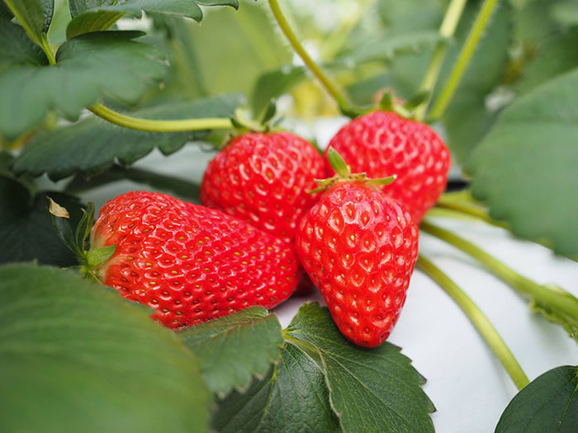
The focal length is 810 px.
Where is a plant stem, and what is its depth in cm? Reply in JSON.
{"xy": [161, 124], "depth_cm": 21.7}
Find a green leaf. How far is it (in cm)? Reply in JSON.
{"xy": [114, 139], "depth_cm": 22.3}
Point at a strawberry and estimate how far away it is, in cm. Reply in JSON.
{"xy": [190, 259], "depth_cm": 19.1}
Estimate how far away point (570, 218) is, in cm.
16.9
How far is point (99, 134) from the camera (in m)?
0.23
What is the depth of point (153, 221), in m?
0.19
